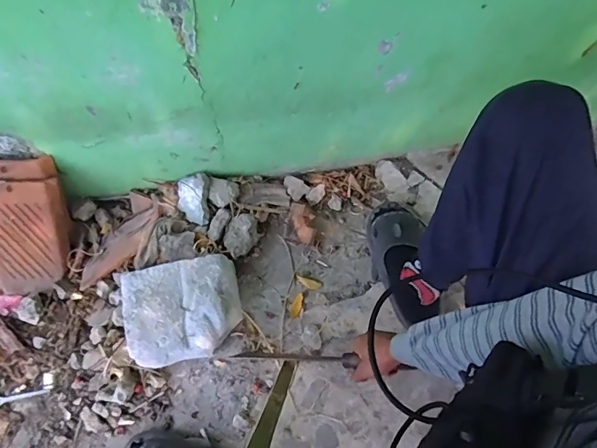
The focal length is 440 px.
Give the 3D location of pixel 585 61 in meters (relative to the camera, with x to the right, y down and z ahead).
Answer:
(0.519, -0.293, 0.794)

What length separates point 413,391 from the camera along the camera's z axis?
2.846 ft

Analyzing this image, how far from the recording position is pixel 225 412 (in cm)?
91.5

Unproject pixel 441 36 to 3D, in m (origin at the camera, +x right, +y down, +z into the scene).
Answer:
(0.231, -0.302, 0.709)

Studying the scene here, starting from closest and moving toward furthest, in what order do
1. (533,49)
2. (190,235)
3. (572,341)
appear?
(572,341) → (533,49) → (190,235)

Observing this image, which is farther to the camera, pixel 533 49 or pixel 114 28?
pixel 533 49

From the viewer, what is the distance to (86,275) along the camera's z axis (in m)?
1.02

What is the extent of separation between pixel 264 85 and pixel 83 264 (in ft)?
2.02

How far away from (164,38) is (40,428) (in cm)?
83.5

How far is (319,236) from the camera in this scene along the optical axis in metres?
1.02

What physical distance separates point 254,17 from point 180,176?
46.9cm

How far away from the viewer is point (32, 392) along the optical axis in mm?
958

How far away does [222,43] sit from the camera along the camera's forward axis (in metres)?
0.68

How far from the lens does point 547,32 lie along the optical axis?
0.73 meters

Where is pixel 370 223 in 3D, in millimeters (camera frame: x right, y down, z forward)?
(162, -1, 991)

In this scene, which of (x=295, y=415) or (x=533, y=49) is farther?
(x=295, y=415)

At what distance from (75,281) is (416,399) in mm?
796

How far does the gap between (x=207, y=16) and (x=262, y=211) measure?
0.48 m

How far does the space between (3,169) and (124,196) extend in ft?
0.87

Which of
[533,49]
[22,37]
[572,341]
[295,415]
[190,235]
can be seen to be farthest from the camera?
[190,235]

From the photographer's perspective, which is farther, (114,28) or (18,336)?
(18,336)

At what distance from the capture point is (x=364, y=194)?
3.485 ft

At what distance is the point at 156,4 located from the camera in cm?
60.3
